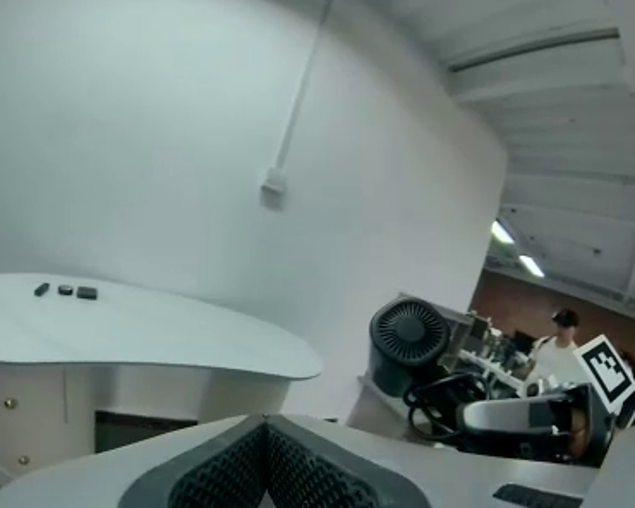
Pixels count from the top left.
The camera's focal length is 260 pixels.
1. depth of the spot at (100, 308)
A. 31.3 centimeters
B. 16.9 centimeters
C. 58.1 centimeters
C
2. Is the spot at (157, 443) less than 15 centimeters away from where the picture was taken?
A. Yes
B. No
A
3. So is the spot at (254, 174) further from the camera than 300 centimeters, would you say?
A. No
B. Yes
A
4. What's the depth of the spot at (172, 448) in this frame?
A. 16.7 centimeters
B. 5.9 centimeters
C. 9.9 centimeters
B
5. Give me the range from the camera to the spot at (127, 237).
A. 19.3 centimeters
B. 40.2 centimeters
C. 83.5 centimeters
C
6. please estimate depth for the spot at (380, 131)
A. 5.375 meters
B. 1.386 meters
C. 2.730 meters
B
